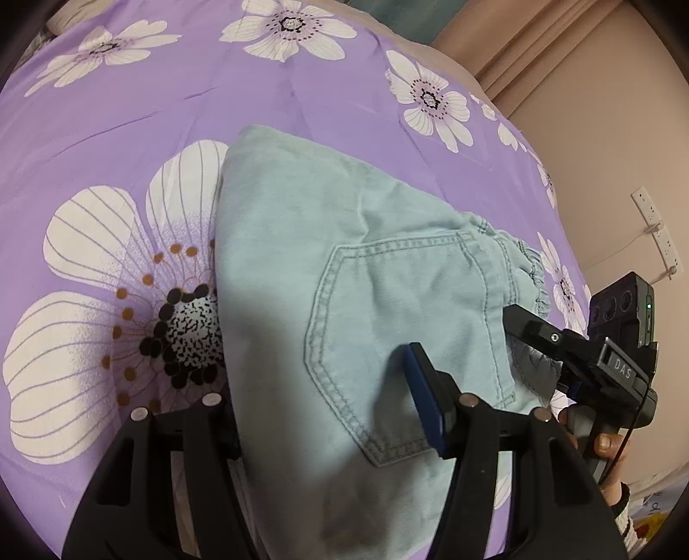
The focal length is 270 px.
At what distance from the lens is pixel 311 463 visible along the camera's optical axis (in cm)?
7.8

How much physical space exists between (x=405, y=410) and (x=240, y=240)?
9.5 centimetres

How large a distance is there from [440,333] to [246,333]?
8.4cm

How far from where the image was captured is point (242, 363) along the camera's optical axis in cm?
8.4

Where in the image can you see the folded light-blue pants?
(387, 301)

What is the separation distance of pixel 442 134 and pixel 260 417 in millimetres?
451

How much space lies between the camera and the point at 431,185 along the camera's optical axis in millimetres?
256

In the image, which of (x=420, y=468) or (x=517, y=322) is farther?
(x=517, y=322)

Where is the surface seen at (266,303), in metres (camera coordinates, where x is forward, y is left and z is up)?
(0.092, 0.029, -0.008)

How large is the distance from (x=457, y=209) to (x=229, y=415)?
0.894 feet

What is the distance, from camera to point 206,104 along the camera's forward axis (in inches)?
6.33

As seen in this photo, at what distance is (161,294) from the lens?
0.10m

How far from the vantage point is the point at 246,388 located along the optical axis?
0.08 m

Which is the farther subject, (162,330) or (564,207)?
(564,207)

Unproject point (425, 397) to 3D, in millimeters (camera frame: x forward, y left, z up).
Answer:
(83, -28, -40)

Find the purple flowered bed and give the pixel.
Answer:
(128, 107)

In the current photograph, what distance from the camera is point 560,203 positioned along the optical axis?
3.111ft

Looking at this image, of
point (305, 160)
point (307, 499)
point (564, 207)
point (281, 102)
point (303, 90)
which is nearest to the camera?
point (307, 499)

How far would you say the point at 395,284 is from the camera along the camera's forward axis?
114 mm
